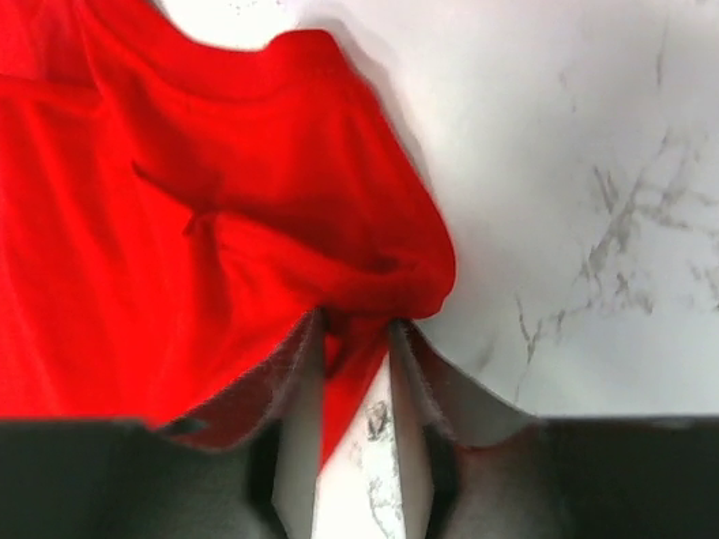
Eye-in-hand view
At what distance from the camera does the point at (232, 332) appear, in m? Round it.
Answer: around 0.18 metres
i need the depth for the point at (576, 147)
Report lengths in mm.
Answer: around 118 millimetres
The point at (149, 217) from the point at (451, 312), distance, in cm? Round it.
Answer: around 12 centimetres
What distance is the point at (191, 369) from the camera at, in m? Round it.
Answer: around 0.19 metres
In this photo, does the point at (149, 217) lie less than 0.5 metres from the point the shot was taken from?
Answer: yes
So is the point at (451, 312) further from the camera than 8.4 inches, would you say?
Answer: no
